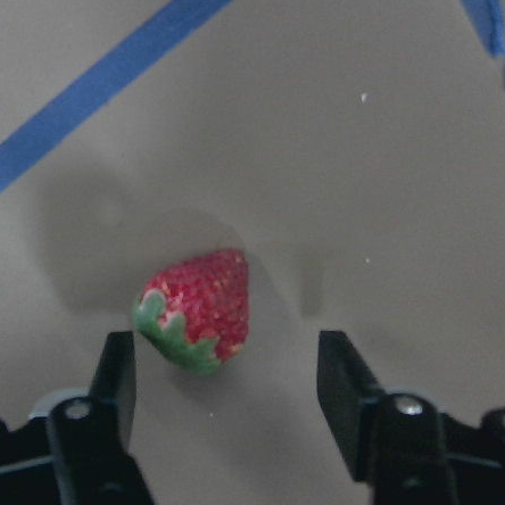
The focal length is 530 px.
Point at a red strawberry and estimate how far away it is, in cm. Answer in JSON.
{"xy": [192, 308], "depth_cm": 13.9}
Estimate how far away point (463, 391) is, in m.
0.19
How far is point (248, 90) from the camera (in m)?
0.15
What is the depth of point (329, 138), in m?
0.15
